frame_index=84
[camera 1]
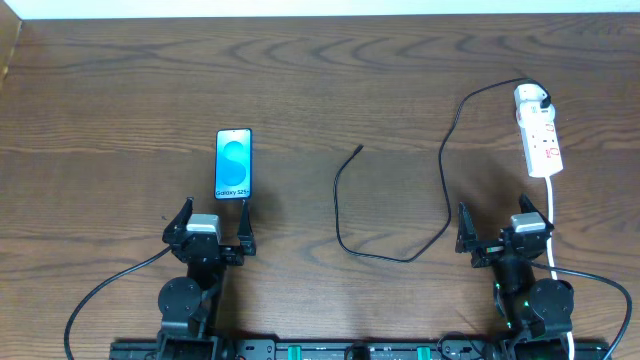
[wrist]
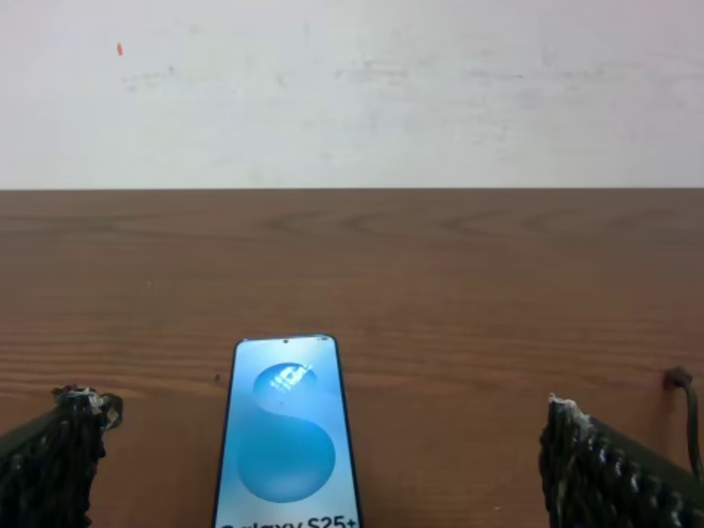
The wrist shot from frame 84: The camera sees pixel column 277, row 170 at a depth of 60.3 centimeters.
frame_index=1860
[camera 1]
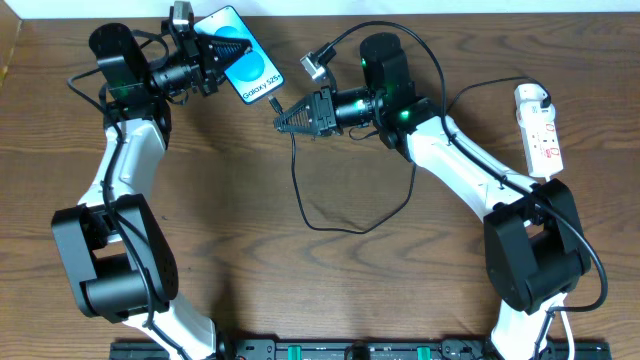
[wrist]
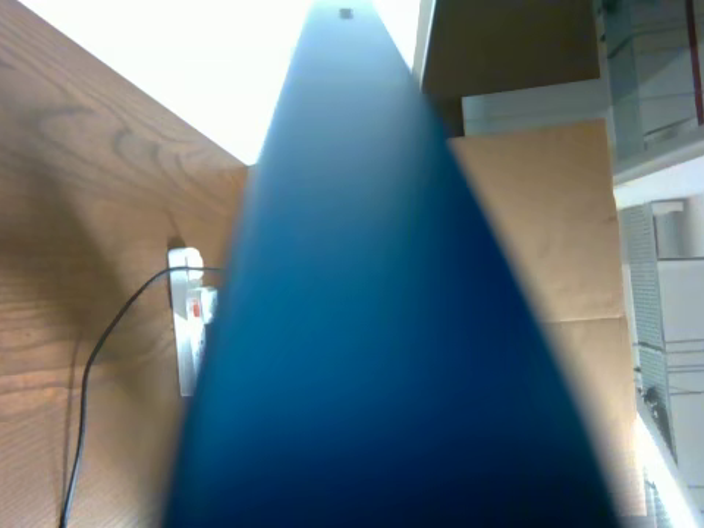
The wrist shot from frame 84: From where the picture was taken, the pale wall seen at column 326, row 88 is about 55.7 centimeters away.
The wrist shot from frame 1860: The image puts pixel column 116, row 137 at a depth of 54.1 centimeters.
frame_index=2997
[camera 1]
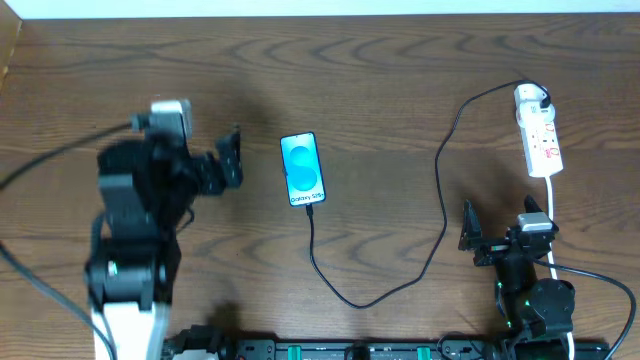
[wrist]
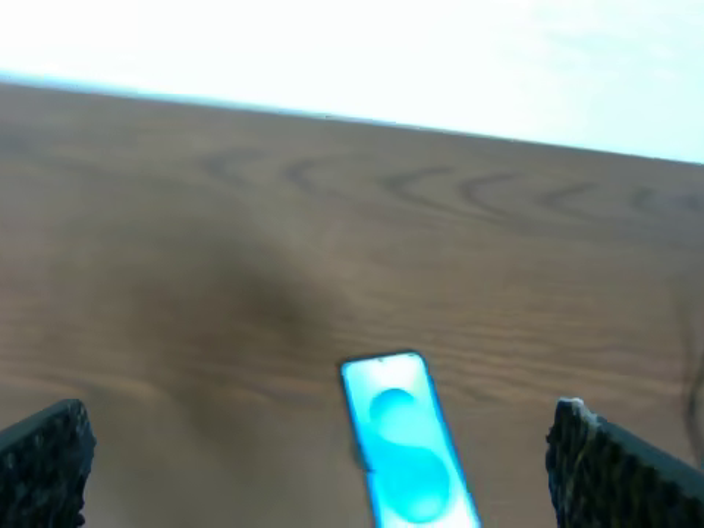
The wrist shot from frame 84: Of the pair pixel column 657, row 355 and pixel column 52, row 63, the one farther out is pixel column 52, row 63.
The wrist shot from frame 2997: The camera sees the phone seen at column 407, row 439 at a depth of 37.3 centimeters.
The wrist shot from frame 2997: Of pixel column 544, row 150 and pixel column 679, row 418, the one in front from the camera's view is pixel column 679, row 418.
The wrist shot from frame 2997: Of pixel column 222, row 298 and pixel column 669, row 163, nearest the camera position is pixel column 222, row 298.
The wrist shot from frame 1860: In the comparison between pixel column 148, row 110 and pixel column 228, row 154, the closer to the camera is pixel column 148, row 110.
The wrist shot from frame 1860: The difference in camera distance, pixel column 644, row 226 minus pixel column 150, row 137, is 242.4 centimeters.
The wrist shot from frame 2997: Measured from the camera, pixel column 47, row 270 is 38.8 centimeters away.
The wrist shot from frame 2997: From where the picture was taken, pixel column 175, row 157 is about 48.9 centimeters away.
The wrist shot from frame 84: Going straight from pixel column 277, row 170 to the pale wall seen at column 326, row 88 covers 11.8 centimeters.
